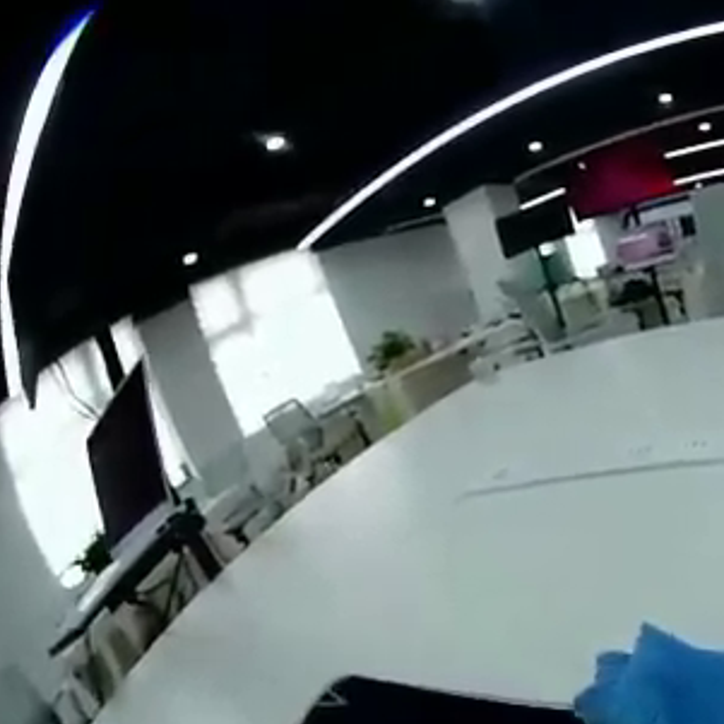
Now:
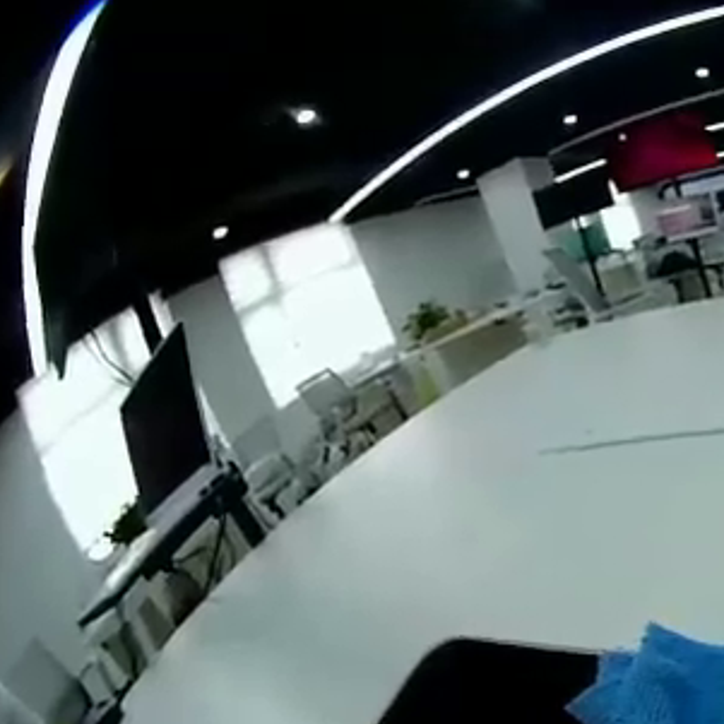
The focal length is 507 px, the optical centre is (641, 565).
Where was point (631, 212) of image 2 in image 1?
[596, 239]
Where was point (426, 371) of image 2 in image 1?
[391, 401]
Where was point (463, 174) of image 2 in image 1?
[429, 202]
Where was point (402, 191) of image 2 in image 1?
[370, 218]
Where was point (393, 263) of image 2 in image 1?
[359, 291]
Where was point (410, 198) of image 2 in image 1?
[377, 226]
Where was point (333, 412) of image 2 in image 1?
[298, 442]
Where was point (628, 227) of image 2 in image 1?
[594, 254]
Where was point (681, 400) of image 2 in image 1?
[605, 437]
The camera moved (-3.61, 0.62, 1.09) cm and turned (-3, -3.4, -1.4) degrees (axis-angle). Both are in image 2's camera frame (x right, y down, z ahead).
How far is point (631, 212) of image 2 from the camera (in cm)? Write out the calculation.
In image 1: (596, 239)
Lens distortion: too large to triangulate
Depth: about 470.8 cm
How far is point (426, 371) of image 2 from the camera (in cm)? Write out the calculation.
In image 1: (391, 401)
Lens distortion: too large to triangulate
Depth: about 329.4 cm
